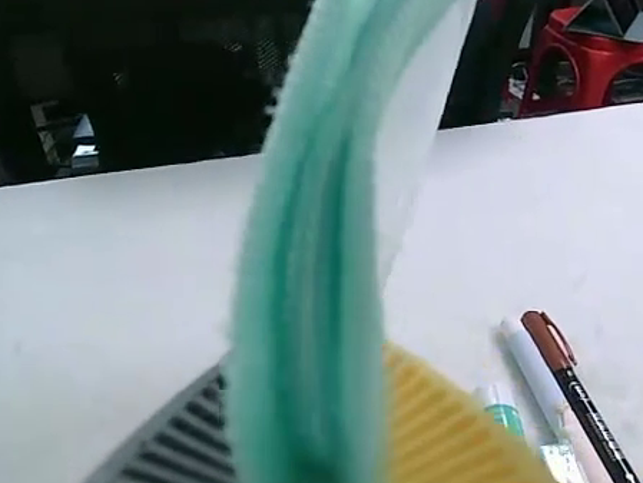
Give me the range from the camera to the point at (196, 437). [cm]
About 9.5 cm
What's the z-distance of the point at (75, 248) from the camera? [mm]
About 401 mm
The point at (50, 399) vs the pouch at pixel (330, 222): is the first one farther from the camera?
Yes
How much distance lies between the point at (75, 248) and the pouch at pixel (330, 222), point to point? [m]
About 0.344 m
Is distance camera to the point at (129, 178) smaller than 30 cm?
No
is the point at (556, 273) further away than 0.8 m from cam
No
